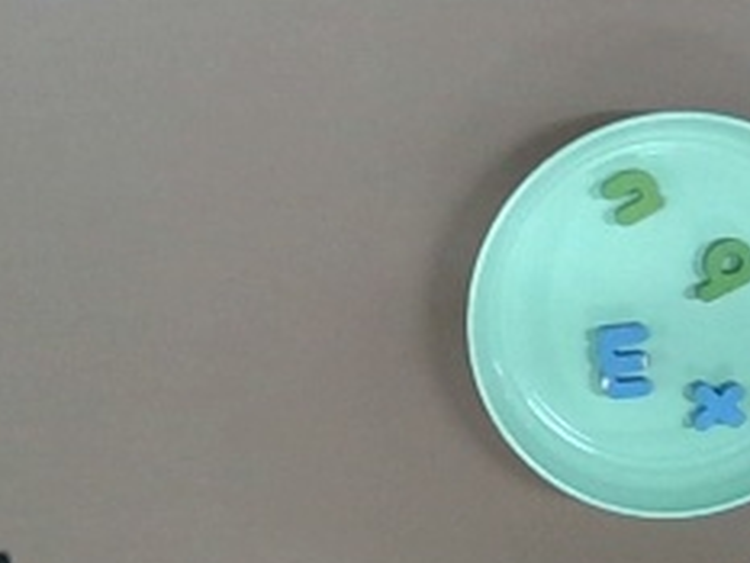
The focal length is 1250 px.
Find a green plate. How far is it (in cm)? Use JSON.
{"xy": [690, 226], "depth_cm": 61.1}
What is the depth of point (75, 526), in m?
0.623
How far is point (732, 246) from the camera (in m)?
0.612
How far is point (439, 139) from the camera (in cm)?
60.4
